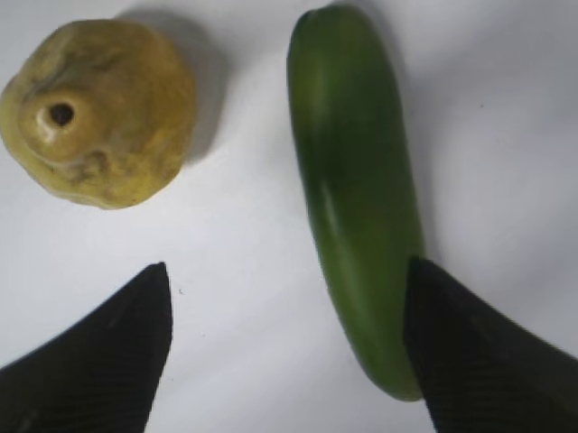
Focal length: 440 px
What's the depth to the point at <263, 136>, in centimetres?
Estimated at 21.9 cm.
Along the viewing direction, how far away is the point at <494, 96>, in centimetres?
Somewhere near 20.3 cm.
How far apart are the point at <406, 109> and the point at <125, 264> in real space, point to point, in centimetres?
~16.7 cm
Checking: how far is the point at <536, 199> from my camera right now, in centimetres?
About 21.4 cm from the camera.
